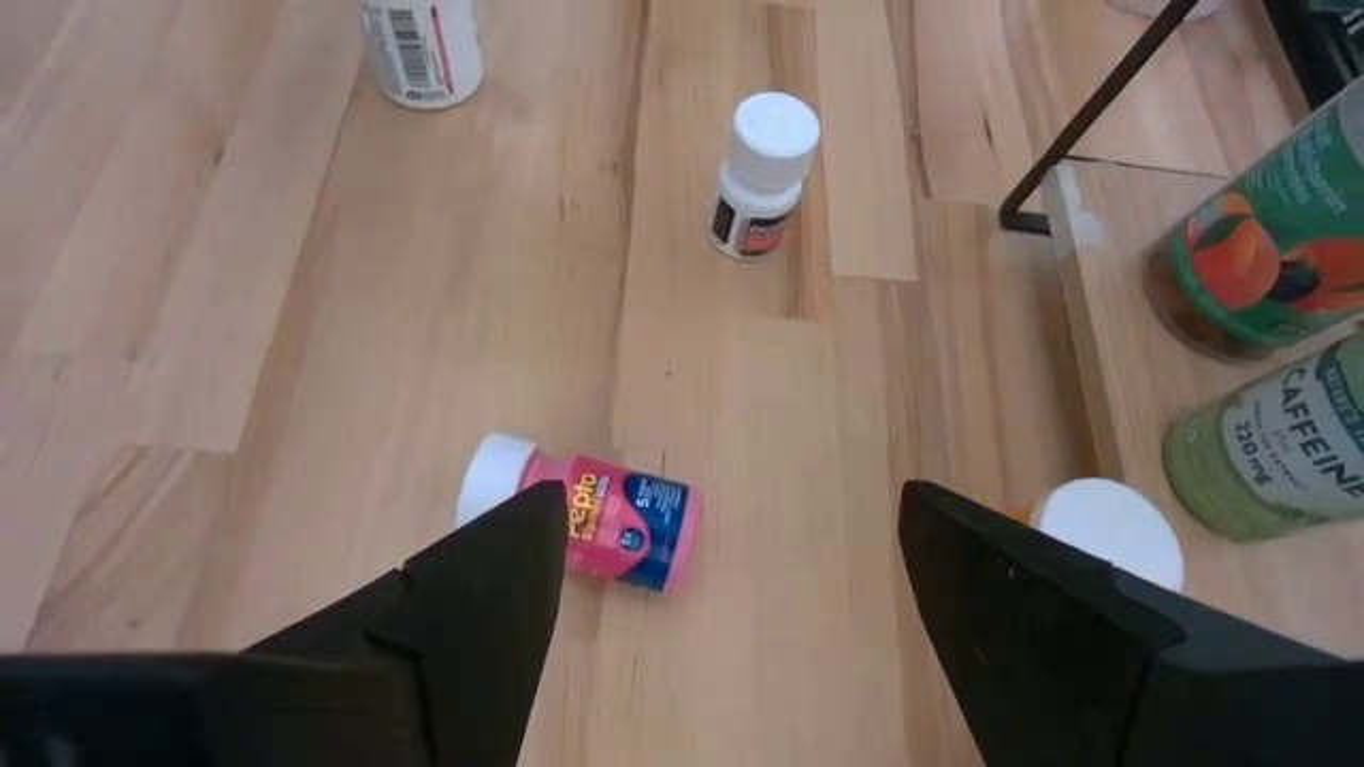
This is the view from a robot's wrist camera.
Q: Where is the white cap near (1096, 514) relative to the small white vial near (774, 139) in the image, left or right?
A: right
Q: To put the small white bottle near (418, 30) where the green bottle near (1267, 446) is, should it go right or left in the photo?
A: right
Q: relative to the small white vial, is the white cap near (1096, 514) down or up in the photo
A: down
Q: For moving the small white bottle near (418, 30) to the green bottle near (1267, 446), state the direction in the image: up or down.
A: down
